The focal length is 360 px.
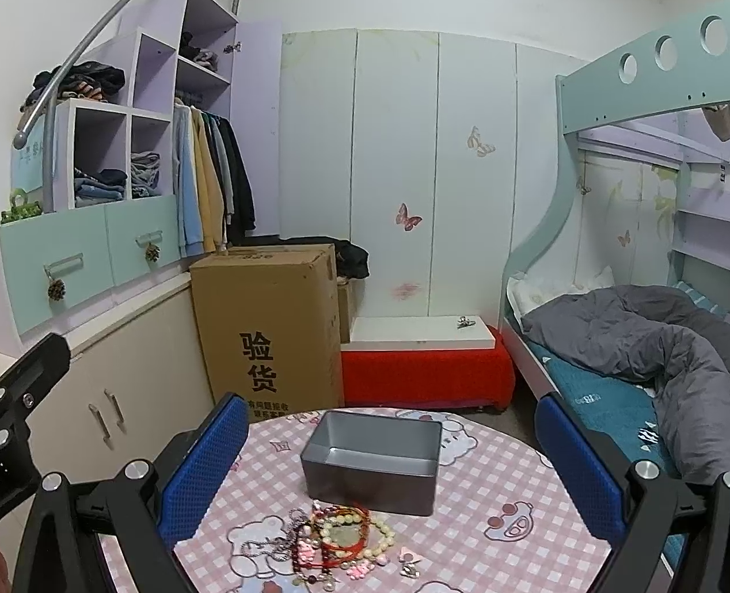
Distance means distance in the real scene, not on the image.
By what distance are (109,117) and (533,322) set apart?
172.5 cm

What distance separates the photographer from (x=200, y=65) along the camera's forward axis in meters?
1.128

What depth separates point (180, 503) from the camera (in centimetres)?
6.5

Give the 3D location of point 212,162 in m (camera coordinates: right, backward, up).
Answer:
(-0.596, -1.219, 0.514)

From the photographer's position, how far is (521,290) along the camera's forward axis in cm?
157.5

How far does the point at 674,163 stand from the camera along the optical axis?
4.455 ft

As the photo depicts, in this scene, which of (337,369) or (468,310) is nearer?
(337,369)

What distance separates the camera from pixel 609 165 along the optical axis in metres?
1.451

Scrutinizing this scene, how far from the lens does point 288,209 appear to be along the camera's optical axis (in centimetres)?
167.1

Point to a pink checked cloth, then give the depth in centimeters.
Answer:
[483, 581], 23.7 centimeters

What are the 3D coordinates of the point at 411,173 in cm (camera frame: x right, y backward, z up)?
(21.4, -158.6, 57.5)

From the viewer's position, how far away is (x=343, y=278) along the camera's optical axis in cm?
146.0

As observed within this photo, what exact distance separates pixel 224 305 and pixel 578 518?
1060 millimetres

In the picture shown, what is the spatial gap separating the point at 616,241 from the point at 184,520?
208.1 centimetres

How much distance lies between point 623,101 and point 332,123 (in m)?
1.261

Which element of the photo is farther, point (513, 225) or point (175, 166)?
point (513, 225)

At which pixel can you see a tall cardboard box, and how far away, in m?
[272,329], 1.083 m

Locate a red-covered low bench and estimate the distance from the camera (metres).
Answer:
(421,365), 1.463 metres

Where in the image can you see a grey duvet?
(698, 365)

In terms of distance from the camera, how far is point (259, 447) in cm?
44.5

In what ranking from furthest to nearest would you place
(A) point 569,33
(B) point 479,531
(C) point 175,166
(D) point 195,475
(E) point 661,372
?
(A) point 569,33 → (C) point 175,166 → (E) point 661,372 → (B) point 479,531 → (D) point 195,475

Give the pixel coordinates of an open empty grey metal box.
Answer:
(371, 462)
